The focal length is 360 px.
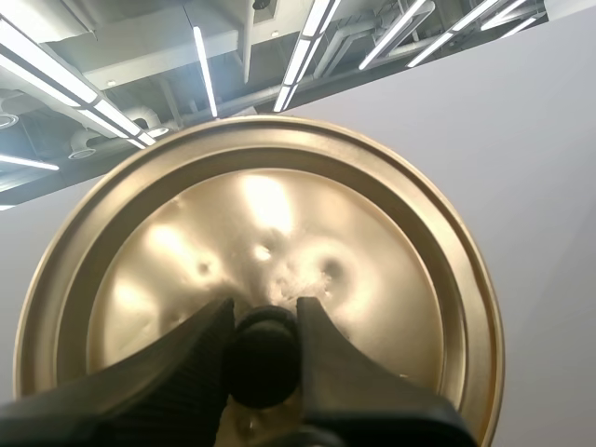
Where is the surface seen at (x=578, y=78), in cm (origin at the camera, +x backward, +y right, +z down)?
(-52.0, 39.8, -20.9)

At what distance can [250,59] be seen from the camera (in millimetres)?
3420

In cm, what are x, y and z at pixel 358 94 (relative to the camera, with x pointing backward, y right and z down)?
(-46.1, 6.8, -16.4)

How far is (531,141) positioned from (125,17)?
2497 mm

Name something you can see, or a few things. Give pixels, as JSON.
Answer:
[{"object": "golden lid", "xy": [279, 223]}]

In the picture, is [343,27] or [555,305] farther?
[343,27]

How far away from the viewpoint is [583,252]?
544 millimetres

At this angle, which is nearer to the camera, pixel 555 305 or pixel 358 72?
pixel 555 305

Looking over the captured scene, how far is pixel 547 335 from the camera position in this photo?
54.6 cm

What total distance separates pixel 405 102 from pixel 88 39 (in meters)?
2.603

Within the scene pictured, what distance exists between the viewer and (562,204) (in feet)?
1.743

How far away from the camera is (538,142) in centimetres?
51.6

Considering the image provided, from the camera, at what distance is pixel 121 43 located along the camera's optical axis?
2.483 metres

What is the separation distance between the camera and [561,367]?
0.555 metres

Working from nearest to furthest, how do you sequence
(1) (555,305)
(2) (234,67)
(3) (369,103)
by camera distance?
(3) (369,103), (1) (555,305), (2) (234,67)

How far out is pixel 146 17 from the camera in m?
2.277

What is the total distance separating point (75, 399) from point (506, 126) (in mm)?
573

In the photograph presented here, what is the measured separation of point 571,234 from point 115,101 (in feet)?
11.848
